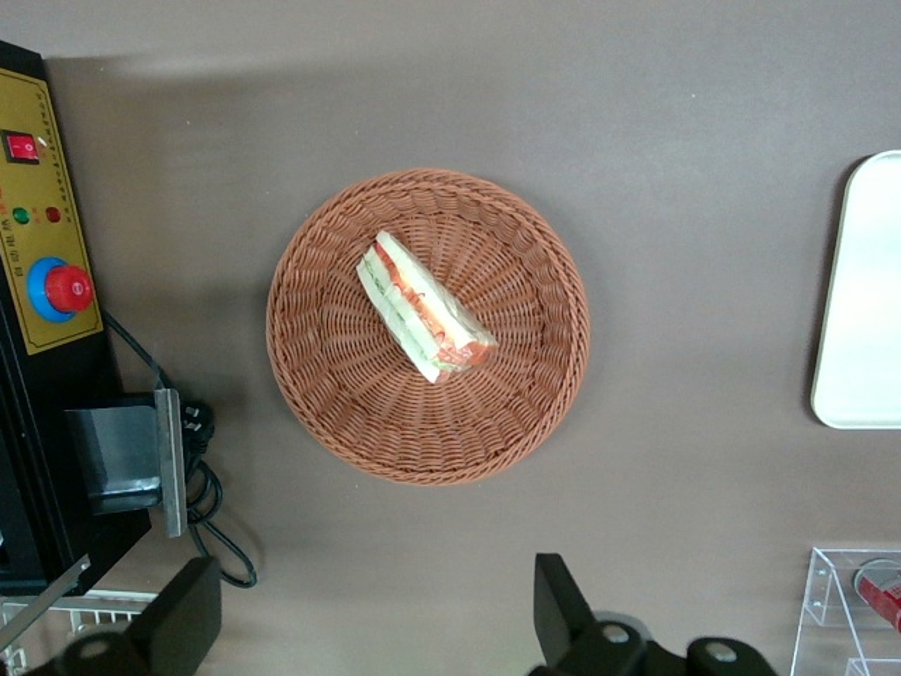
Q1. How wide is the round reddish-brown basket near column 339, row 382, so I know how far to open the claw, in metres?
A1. Around 0.291 metres across.

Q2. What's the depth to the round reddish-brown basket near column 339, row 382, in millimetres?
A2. 547 millimetres.

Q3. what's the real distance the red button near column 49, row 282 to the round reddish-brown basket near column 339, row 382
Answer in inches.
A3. Estimated: 10.5 inches.

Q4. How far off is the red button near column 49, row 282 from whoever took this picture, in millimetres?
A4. 476 millimetres from the camera.

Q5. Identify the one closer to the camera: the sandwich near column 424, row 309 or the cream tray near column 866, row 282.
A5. Looks like the sandwich.

